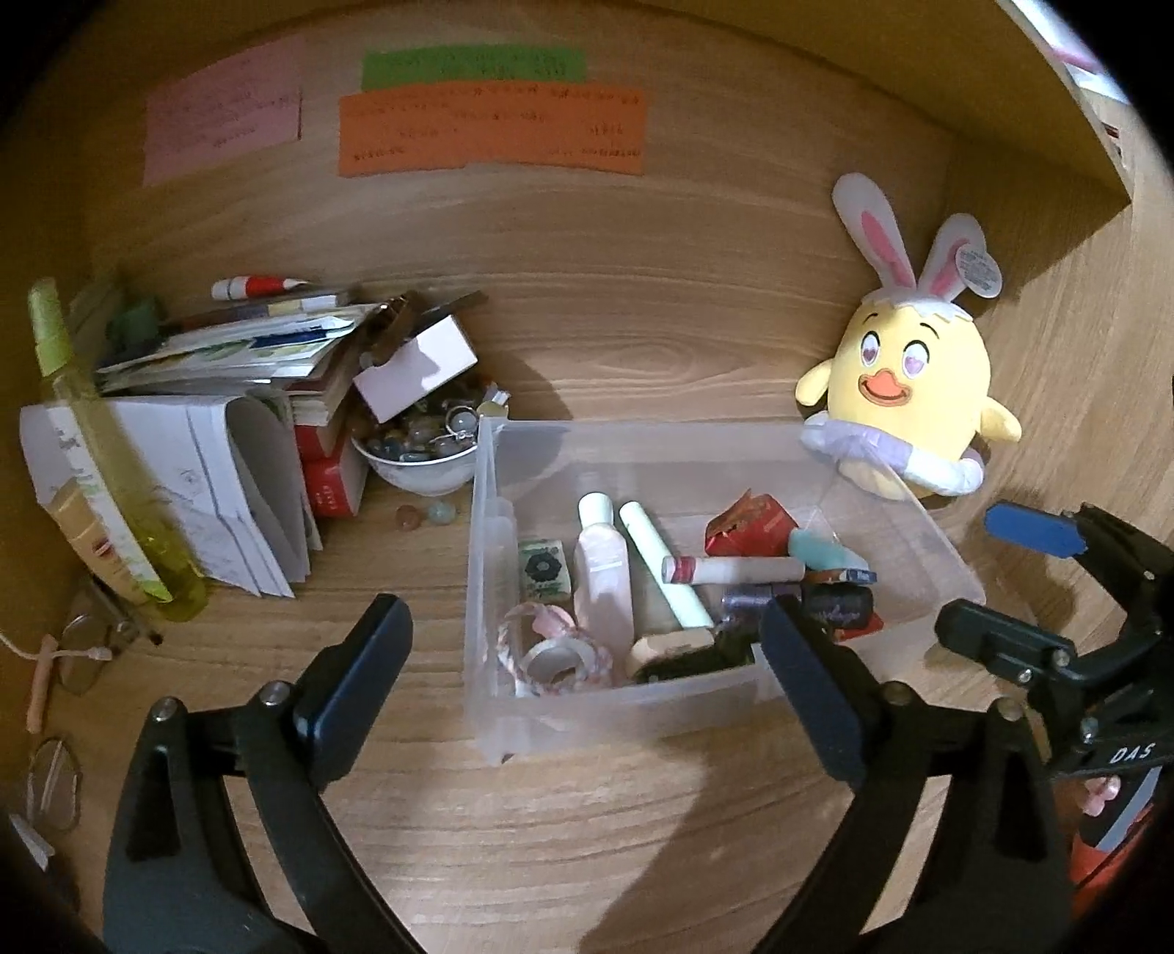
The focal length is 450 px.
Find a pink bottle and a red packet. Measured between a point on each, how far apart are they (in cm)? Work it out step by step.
Pink bottle: at (601, 551), depth ≈ 25.3 cm
Red packet: at (756, 528), depth ≈ 26.0 cm
Offset across the image ≈ 9.6 cm
Depth offset = 26.0 - 25.3 = 0.7 cm
Distance = sqrt(offset across the image^2 + depth offset^2) = sqrt(9.6^2 + 0.7^2) = 9.6 cm
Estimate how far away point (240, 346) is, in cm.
17.8
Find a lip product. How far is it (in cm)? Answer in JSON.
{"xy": [695, 571], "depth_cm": 22.9}
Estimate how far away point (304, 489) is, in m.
0.23
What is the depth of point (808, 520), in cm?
31.4
